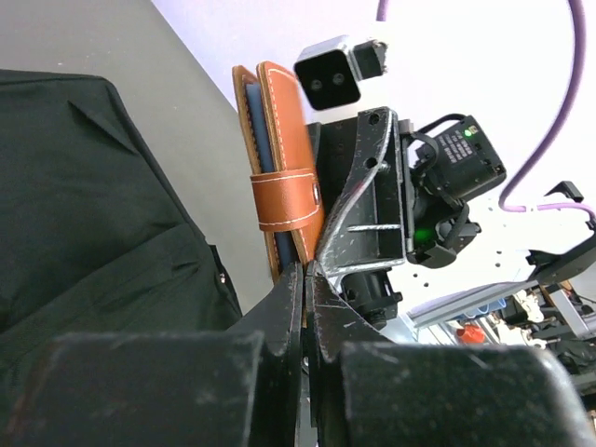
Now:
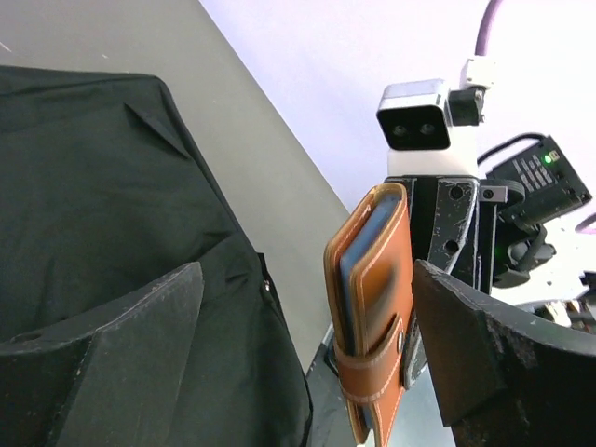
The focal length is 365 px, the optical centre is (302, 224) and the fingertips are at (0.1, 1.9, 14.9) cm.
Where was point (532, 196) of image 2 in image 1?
[454, 167]
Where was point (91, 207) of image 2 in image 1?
[29, 196]
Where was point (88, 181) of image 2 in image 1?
[27, 172]
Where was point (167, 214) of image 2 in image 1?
[110, 205]
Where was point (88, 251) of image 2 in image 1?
[24, 237]
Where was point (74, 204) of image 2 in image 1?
[10, 193]
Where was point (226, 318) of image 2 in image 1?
[175, 304]
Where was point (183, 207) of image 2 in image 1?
[128, 198]
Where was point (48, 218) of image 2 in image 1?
out of view
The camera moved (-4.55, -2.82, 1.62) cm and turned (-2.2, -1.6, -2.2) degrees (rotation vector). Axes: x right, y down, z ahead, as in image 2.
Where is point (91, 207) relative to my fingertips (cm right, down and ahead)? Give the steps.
Match in image 1: (29, 196)
Lens distortion: small
Without the rotation = (29, 196) rotated by (2.2, 1.6, 2.2) degrees = (45, 172)
Parallax in x = 45 − 91 = -46 px
Pixels from centre = 45 − 302 = -257 px
Depth = (focal length × move right − pixels from centre × move ahead) / parallax = (365 × (-4.55) − (-257) × 1.62) / (-46) = (-1660.75 − (-416.34)) / (-46) = -1244.41 / (-46) = 27.1 cm
Right of the camera ≈ -15.9 cm
Down from the camera ≈ -1.3 cm
From the fingertips = (right, down, depth) − fingertips = (-15.9, -1.3, 27.1) − (0.1, 1.9, 14.9) = (-16.0, -3.2, 12.2) cm
Would closing now pinch that exact spot? no
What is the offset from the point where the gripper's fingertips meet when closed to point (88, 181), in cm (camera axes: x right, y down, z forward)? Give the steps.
Match in image 1: (27, 172)
Lens distortion: small
Without the rotation = (27, 172) rotated by (2.2, 1.6, 2.2) degrees = (43, 149)
Parallax in x = 43 − 88 = -45 px
Pixels from centre = 43 − 302 = -259 px
Depth = (focal length × move right − pixels from centre × move ahead) / parallax = (365 × (-4.55) − (-259) × 1.62) / (-45) = (-1660.75 − (-419.58)) / (-45) = -1241.17 / (-45) = 27.6 cm
Right of the camera ≈ -16.4 cm
Down from the camera ≈ -3.3 cm
From the fingertips = (right, down, depth) − fingertips = (-16.4, -3.3, 27.6) − (0.1, 1.9, 14.9) = (-16.5, -5.2, 12.7) cm
Would closing now pinch that exact spot? no
